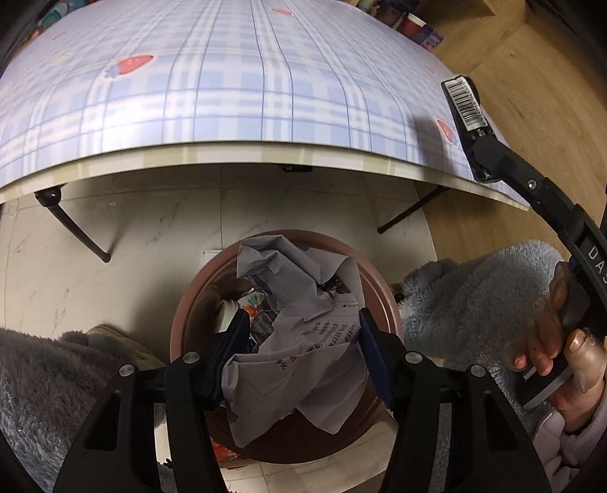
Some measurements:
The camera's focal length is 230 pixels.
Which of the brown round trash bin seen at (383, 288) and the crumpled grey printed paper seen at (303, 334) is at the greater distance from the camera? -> The brown round trash bin.
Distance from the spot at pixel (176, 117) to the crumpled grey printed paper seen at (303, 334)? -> About 12.6 centimeters.
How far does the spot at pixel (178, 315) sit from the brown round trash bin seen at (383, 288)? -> About 22.9 centimeters.
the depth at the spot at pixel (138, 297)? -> About 44.3 centimeters.
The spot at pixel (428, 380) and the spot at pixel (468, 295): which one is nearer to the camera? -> The spot at pixel (428, 380).
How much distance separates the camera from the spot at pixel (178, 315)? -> About 18.5 centimeters.
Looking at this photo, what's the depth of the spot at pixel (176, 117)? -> About 8.8 centimeters.
